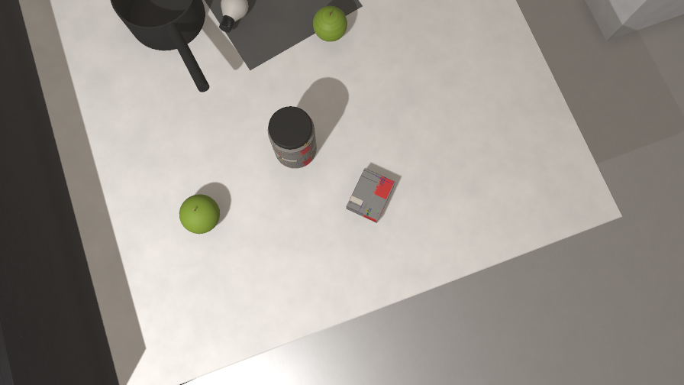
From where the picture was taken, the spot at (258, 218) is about 106.0 cm away.
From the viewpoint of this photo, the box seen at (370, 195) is 104.6 cm away.
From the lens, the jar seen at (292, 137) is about 95.8 cm away.
